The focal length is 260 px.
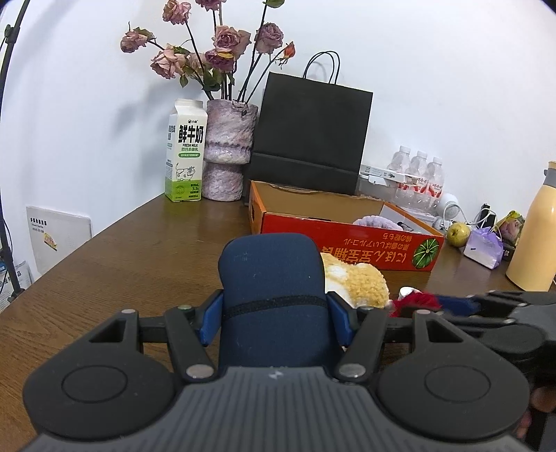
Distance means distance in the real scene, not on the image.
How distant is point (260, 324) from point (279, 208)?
1.468ft

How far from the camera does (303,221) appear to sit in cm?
33.2

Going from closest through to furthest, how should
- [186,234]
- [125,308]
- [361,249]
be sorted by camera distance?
1. [125,308]
2. [361,249]
3. [186,234]

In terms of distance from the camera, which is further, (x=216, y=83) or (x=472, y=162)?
(x=472, y=162)

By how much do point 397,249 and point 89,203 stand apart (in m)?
0.92

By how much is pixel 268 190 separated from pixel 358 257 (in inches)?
9.92

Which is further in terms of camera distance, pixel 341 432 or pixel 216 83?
pixel 216 83

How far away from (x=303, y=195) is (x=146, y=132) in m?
0.50

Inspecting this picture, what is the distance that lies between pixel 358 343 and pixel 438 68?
87.5 cm

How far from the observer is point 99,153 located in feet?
2.18

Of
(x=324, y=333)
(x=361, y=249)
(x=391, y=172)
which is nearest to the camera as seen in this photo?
(x=324, y=333)

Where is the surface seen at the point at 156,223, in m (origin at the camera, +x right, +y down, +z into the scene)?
(-0.212, -0.015, 0.423)

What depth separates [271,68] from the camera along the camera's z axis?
594 mm

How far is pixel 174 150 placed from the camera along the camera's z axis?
0.51 meters

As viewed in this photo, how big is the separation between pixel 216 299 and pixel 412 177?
569 mm

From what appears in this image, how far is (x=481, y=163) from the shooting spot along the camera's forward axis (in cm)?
66.8

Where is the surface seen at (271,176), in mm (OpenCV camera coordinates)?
(-12, -127, 590)

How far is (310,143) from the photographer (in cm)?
56.6

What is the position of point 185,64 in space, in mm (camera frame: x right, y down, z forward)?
(-199, -362, 452)

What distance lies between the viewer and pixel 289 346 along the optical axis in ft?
0.37

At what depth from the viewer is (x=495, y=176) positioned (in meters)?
0.68

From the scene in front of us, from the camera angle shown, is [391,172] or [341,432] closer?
[341,432]

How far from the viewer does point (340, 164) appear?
22.73 inches
